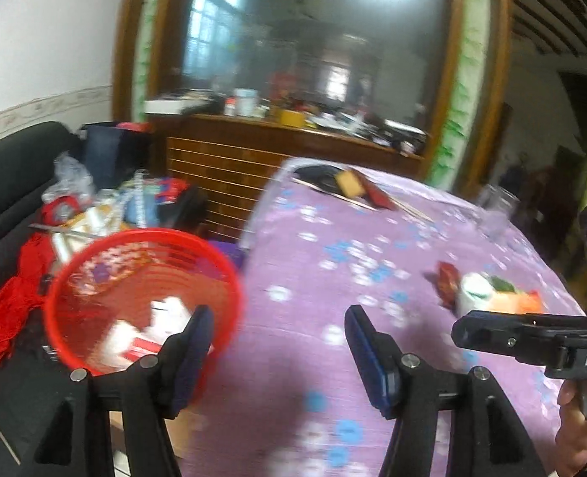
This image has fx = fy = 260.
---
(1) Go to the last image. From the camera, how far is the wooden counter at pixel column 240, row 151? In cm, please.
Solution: Approximately 95.5 cm
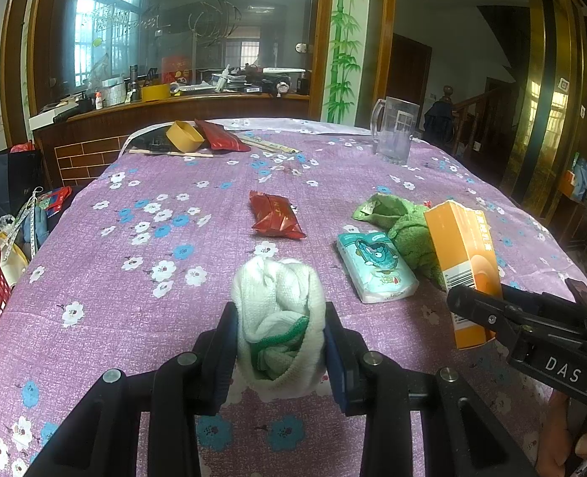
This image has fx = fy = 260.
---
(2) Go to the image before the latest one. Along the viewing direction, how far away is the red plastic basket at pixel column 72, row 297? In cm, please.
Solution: Approximately 19.5 cm
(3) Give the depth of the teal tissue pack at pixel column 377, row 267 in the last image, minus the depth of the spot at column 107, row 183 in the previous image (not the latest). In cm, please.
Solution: -60.3 cm
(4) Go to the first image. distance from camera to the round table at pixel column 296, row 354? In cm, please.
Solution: Approximately 22.9 cm
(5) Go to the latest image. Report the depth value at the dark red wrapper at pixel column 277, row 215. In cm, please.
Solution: Approximately 25.0 cm
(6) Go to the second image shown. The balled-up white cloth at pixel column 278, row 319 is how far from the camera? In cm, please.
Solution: Approximately 10.4 cm
